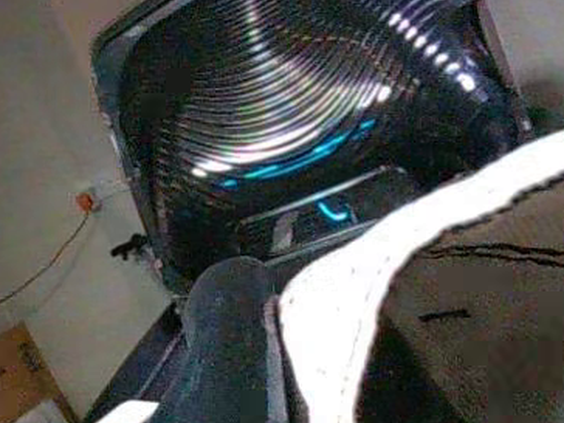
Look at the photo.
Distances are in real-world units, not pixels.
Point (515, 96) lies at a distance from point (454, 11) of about 11.3 cm.
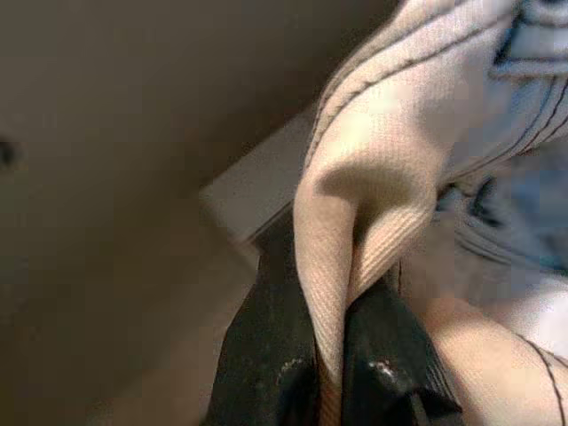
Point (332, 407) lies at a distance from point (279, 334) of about 1.7 cm.
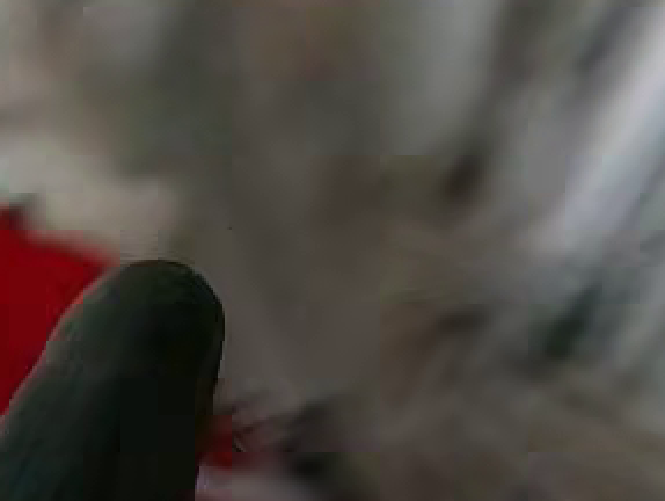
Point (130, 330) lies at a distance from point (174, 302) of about 0.8 cm.
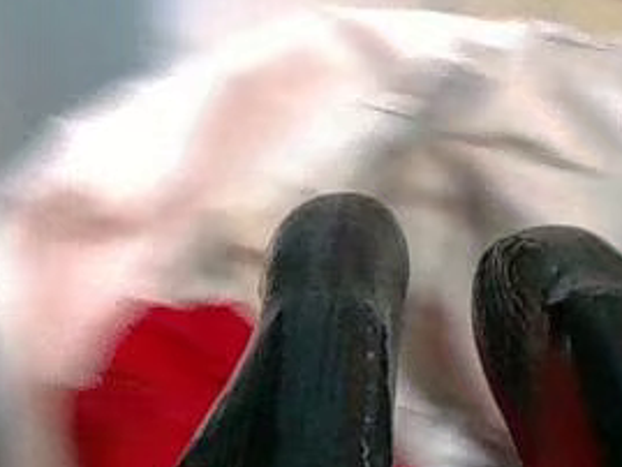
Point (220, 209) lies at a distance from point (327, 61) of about 7.9 cm.
